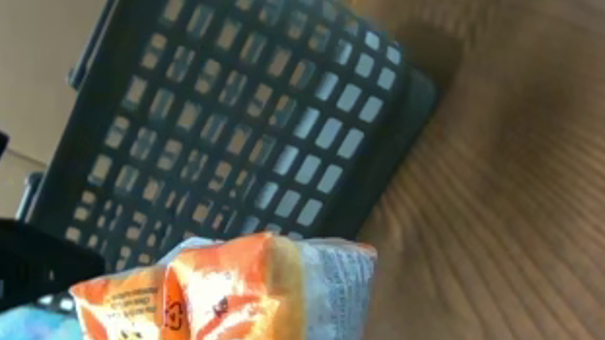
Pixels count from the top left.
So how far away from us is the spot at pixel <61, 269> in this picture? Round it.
About 39 centimeters

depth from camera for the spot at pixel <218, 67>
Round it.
About 49 centimeters

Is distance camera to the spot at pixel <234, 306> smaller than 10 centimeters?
Yes

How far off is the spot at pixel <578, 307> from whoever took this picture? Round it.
About 31 centimeters

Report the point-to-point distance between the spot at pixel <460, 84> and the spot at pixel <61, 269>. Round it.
About 34 centimeters

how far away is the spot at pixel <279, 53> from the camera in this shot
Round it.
About 50 centimeters

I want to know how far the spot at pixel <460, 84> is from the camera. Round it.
About 53 centimeters

